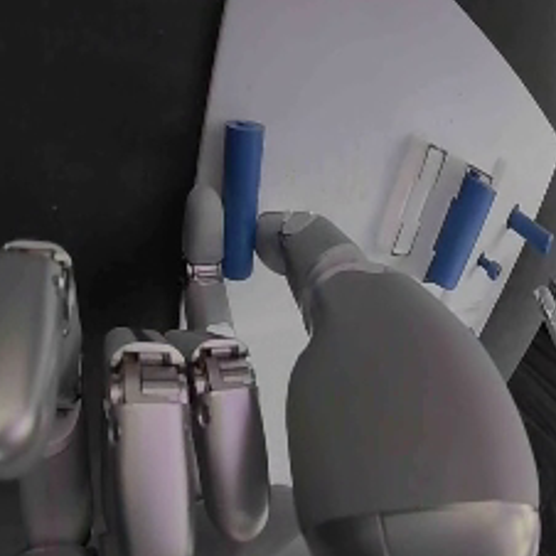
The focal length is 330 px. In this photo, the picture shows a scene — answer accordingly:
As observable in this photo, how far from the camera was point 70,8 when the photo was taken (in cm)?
7.9

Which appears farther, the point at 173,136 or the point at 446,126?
the point at 446,126

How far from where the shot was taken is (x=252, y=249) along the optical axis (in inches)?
5.28

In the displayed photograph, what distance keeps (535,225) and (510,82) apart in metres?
0.105

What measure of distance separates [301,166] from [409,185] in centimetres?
7.7

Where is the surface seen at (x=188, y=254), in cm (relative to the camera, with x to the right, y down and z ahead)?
(-3.5, -0.7, 12.6)

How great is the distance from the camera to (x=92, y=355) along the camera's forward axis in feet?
0.441

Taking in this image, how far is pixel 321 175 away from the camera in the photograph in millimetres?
149

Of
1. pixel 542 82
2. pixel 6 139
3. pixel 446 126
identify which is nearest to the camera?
pixel 6 139

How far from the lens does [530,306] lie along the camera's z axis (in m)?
0.490

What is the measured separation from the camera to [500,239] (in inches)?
10.53

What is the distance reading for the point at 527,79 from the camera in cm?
20.4

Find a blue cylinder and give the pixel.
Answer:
[244,198]

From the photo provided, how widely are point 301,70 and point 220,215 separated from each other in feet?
0.186

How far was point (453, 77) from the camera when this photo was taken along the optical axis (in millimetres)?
162

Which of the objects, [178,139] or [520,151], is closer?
[178,139]

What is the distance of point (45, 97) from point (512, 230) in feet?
1.192

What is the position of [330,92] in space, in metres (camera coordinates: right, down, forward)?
(0.023, -0.064, 0.132)
